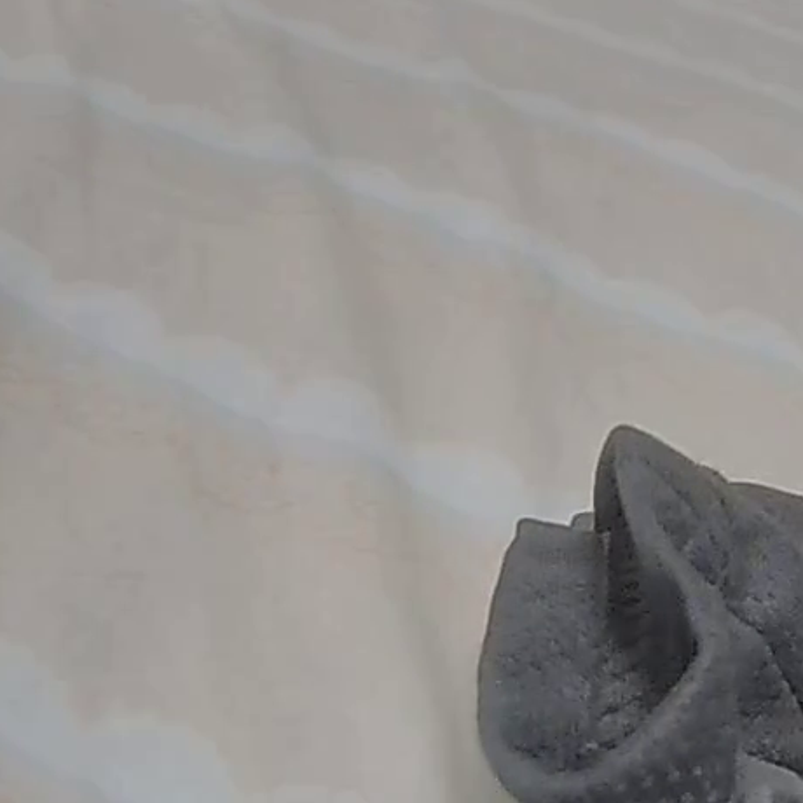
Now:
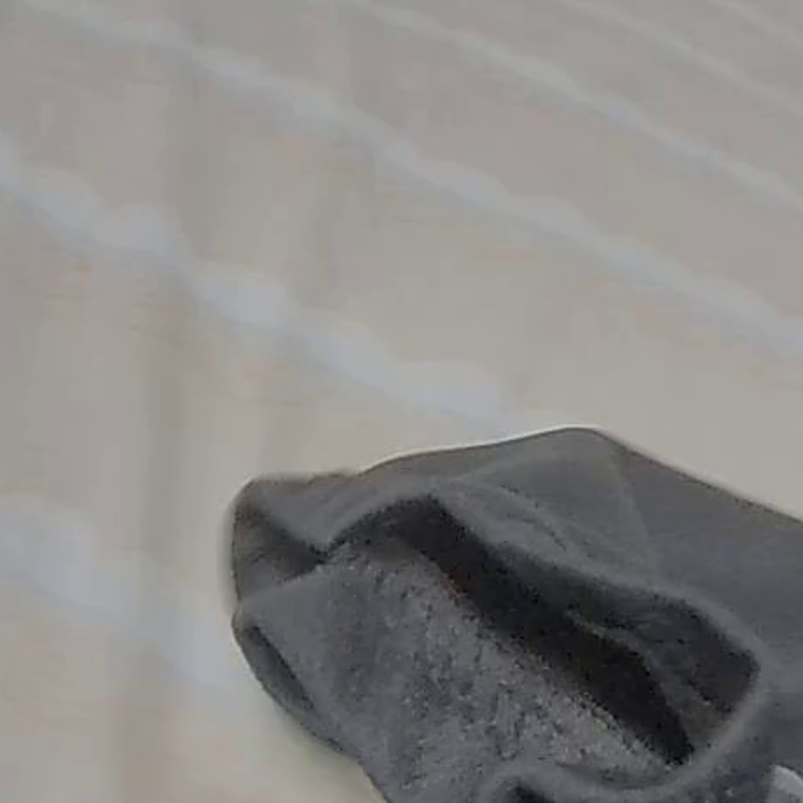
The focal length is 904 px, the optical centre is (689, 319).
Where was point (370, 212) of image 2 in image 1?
[572, 354]
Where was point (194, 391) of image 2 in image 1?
[448, 618]
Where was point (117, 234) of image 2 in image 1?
[303, 419]
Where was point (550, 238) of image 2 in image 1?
[761, 363]
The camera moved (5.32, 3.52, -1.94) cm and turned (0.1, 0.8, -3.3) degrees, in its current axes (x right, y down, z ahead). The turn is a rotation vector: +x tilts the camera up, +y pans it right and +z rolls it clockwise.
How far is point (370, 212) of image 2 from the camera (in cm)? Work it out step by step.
Match in image 1: (572, 354)
Lens distortion: too large to triangulate
Depth by eye ≈ 23.1 cm
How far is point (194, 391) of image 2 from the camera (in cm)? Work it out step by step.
Match in image 1: (448, 618)
Lens distortion: too large to triangulate
Depth by eye ≈ 17.0 cm
